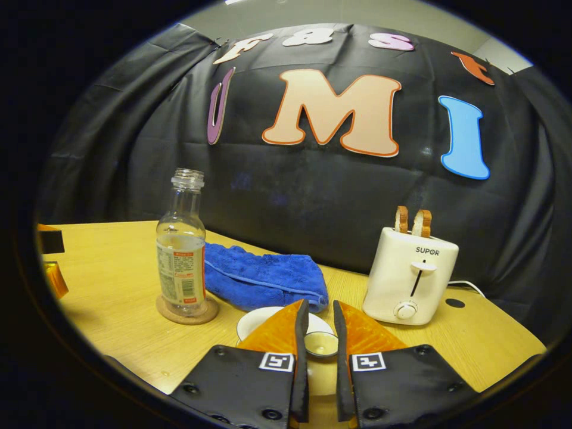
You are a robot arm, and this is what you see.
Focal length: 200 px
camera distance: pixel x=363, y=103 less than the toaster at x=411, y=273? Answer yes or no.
No.
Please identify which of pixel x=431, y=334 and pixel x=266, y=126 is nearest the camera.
Pixel x=431, y=334.
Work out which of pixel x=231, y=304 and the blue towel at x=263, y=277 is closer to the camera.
Pixel x=231, y=304.
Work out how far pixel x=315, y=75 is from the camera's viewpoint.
~45.9 centimeters.
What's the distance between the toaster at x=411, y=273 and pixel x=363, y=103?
~50.9 centimeters.
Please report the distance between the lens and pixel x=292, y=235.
~56.1 centimeters.
